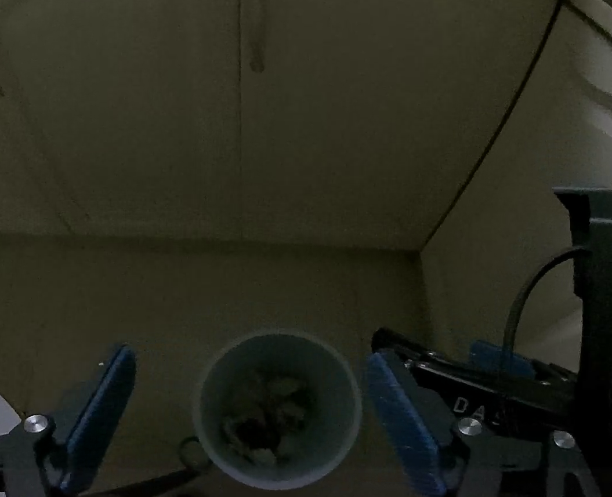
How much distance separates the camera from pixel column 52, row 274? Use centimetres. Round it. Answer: 70 centimetres.
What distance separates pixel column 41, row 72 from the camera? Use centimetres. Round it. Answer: 33 centimetres.
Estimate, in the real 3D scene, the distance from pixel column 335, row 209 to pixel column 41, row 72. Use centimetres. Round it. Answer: 48 centimetres.
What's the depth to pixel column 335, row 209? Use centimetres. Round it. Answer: 60 centimetres.
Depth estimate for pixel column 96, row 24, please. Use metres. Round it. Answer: 0.30 metres.
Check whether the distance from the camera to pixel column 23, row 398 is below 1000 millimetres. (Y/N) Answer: Y.
